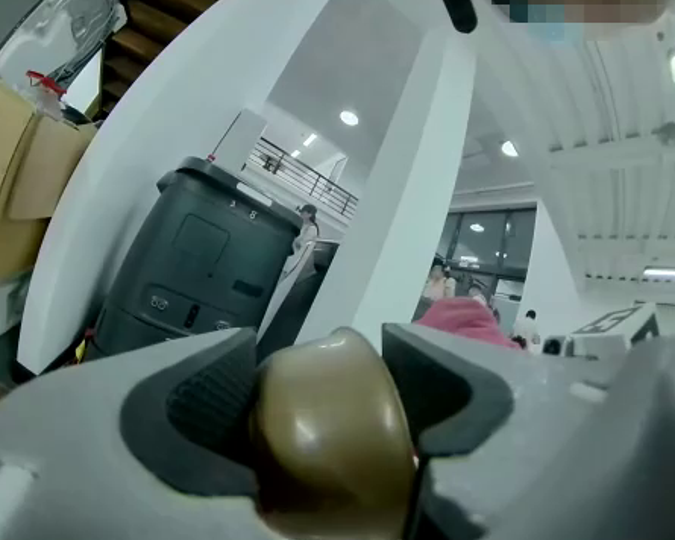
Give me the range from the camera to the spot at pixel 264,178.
Approx. 5.16 meters.
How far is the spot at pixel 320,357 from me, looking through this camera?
Approx. 0.09 meters.
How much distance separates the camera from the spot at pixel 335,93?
Approx. 3.79 meters.
